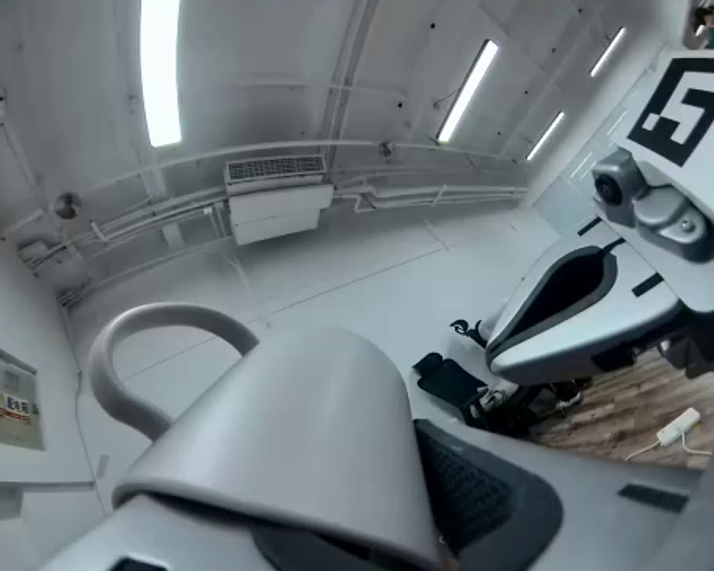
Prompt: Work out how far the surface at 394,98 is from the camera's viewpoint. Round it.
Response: 2.42 metres

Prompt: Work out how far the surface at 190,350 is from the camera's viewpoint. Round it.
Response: 1.67 metres

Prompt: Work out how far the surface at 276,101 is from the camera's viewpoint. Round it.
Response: 1.88 metres

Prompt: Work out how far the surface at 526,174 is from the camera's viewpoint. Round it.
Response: 4.53 metres

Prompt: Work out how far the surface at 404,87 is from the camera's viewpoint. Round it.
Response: 2.34 metres

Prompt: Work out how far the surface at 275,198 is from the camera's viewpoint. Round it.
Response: 1.98 metres

